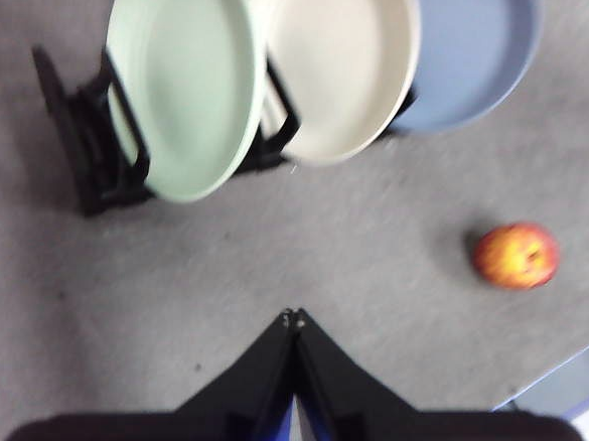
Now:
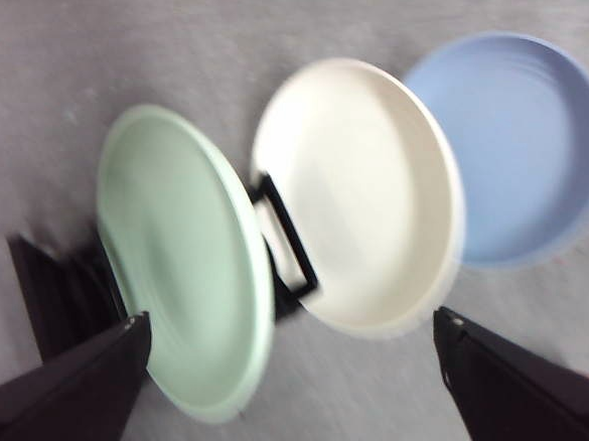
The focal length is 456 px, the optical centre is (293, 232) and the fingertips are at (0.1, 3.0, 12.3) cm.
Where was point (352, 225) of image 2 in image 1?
[329, 72]
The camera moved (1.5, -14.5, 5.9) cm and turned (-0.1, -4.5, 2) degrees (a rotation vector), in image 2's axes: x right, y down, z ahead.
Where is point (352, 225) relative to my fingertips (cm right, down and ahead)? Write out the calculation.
Match in image 1: (329, 72)
Lens distortion: small
With the camera's turn undone = (329, 72) rotated by (0.1, 4.5, -2) degrees = (360, 68)
Parallax in y = 68 - 225 = -157 px
Pixels from centre = 68 - 232 = -164 px
Depth = (focal length * move down - pixels from centre * move ahead) / parallax = (456 * (-14.5) - (-164) * 5.9) / (-157) = (-6612 - (-967.6)) / (-157) = -5644.4 / (-157) = 36.0 cm
Right of the camera = (x - centre x) * depth / focal length = (352 - 293) * 36.0 / 456 = 4.7 cm
Down from the camera = (y - centre y) * depth / focal length = (225 - 232) * 36.0 / 456 = -0.6 cm
From the fingertips = (right, down, depth) - fingertips = (4.7, -0.6, 36.0) - (0.1, 3.0, 12.3) = (4.6, -3.6, 23.7) cm
Is that point where the fingertips would close? no
